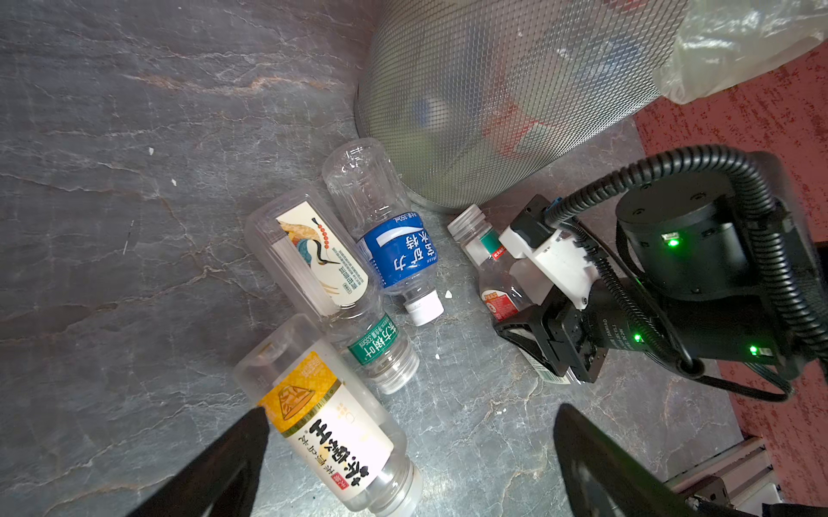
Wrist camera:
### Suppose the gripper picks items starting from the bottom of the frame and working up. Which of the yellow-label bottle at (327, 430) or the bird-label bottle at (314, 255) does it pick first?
the yellow-label bottle

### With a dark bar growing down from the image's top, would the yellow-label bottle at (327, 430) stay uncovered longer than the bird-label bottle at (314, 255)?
yes

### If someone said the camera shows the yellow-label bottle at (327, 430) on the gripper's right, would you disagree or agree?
disagree

